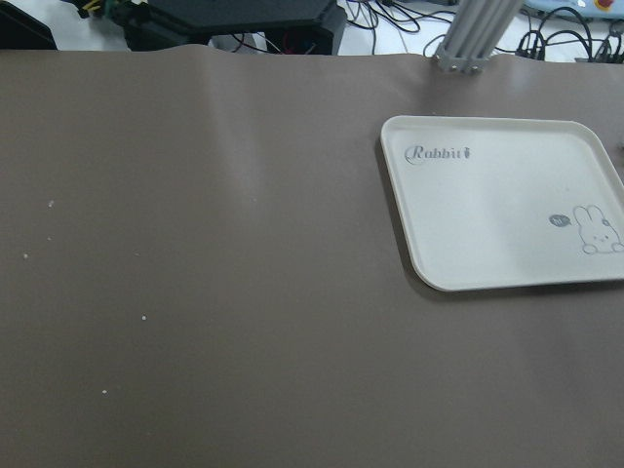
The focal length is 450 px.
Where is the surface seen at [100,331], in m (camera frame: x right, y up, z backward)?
(-0.177, -0.080, -0.379)

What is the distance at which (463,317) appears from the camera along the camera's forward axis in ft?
1.47

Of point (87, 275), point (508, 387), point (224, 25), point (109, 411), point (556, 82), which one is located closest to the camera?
point (109, 411)

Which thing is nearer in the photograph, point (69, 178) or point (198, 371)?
point (198, 371)

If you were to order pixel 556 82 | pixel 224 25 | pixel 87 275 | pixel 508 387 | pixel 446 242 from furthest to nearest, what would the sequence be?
pixel 556 82 → pixel 224 25 → pixel 446 242 → pixel 508 387 → pixel 87 275

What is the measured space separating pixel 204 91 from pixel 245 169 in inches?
4.56

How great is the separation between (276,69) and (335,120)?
0.10 meters

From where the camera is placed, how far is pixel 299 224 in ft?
1.52

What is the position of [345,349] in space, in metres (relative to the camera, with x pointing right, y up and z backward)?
(0.030, -0.103, -0.412)

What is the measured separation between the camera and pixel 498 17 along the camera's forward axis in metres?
0.56

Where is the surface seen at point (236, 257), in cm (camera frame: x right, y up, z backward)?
(-7.3, -2.0, -43.3)

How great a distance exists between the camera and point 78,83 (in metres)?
0.49

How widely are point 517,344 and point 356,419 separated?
7.18 inches

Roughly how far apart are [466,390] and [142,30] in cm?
53.8

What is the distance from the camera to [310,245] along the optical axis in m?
0.45

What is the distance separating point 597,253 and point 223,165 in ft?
1.42

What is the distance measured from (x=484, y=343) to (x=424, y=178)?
19.2cm

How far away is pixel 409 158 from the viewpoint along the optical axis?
1.740 feet

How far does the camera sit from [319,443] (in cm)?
37.1

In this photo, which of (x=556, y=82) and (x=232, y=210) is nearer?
(x=232, y=210)

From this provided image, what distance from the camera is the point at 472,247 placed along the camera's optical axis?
0.49 metres

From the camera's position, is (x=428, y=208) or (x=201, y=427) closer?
(x=201, y=427)

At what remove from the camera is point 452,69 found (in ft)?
2.02
